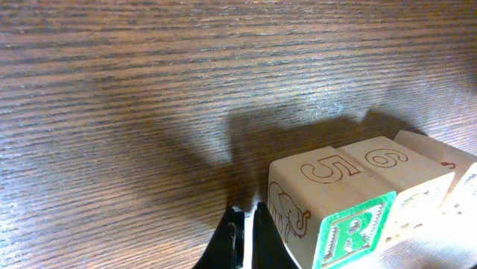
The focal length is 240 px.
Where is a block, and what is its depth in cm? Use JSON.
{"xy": [419, 178], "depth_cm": 8.3}
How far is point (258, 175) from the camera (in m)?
0.092
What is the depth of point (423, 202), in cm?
8.7
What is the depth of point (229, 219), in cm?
8.0
